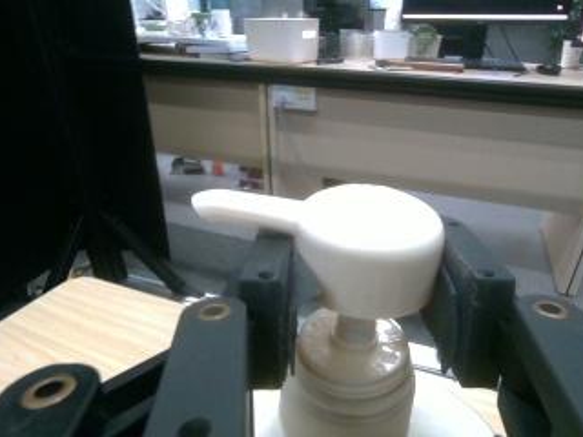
### closer one? the spot at pixel (x=509, y=135) / the spot at pixel (x=354, y=144)
the spot at pixel (x=509, y=135)

### Depth order question: does the spot at pixel (x=572, y=179) come after the spot at pixel (x=356, y=228) going away from the camera? Write 1 for yes and 0 for no.
1

### Report the depth value at the spot at pixel (x=498, y=284). Measure in metres.
0.07 meters

### Which one is less deep in the scene, the spot at pixel (x=252, y=290) or the spot at pixel (x=270, y=130)?
the spot at pixel (x=252, y=290)

